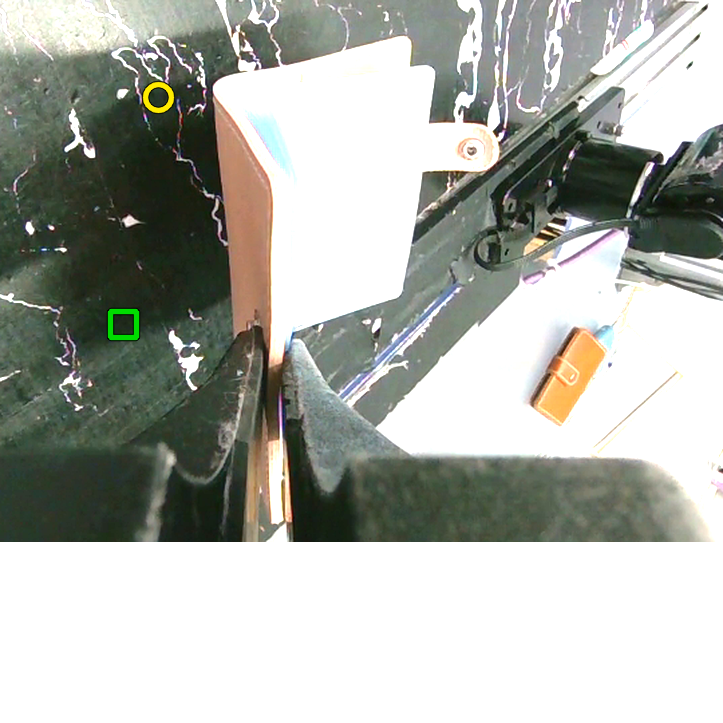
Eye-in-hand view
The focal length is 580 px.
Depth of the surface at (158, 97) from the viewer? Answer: About 7.2 inches from the camera.
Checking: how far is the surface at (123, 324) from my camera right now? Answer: Maybe 8.0 inches.
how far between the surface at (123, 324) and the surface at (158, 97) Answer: My estimate is 3.2 inches.
